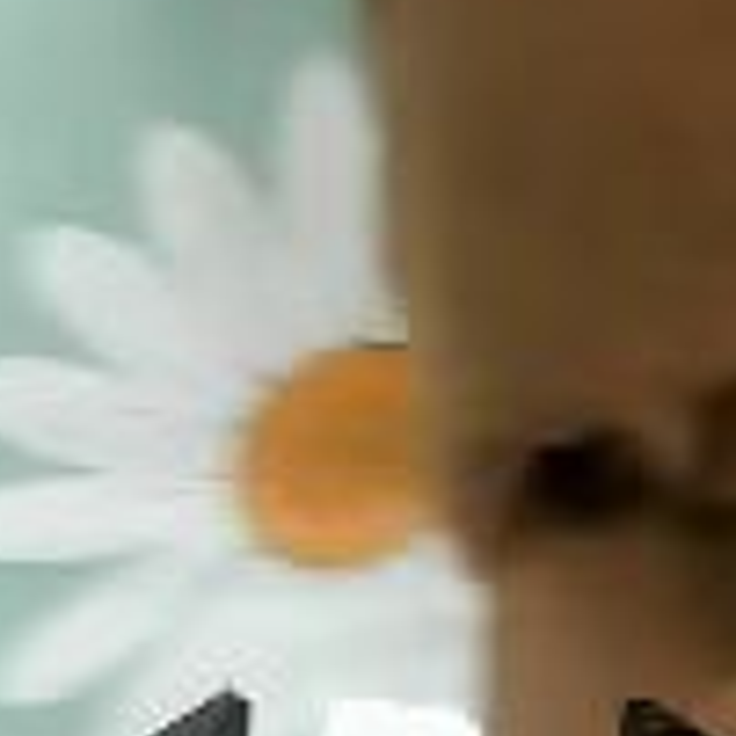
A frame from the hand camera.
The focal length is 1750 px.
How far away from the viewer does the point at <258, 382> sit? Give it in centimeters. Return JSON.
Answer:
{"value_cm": 25.9}
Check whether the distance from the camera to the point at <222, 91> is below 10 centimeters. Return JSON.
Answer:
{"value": false}
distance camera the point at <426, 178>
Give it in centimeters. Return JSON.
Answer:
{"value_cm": 25.4}
